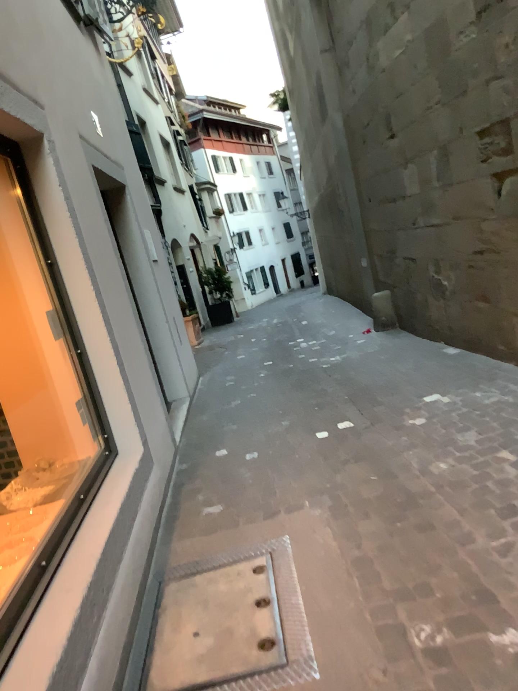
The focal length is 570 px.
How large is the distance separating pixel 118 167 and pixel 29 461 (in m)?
2.71

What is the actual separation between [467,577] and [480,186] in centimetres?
287

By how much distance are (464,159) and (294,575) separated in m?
3.18

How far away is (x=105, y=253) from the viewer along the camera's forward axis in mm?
3422

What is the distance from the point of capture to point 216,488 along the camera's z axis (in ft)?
10.8

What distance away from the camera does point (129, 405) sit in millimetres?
3219

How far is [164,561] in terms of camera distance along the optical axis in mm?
2598

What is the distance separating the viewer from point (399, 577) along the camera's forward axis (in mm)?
2105

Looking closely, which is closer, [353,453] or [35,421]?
[35,421]

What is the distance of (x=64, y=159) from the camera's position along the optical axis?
3.04 metres

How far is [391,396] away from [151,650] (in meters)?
2.65

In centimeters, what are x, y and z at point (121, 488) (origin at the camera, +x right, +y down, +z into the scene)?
(-62, 69, 260)

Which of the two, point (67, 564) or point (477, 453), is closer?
point (67, 564)

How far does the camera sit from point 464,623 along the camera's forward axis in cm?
181

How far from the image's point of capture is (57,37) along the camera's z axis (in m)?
3.61

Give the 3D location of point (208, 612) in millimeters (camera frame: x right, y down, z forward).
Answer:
(-188, 1037, 2158)

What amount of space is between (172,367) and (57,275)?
2104 mm

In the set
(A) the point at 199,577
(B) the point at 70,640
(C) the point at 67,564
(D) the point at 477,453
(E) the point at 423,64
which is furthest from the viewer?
(E) the point at 423,64

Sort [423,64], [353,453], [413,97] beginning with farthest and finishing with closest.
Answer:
[413,97], [423,64], [353,453]

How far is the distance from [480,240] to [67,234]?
2.90 metres

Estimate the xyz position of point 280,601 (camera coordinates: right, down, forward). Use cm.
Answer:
(8, 98, 212)

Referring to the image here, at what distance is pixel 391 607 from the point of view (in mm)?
1955

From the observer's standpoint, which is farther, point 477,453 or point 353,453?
point 353,453
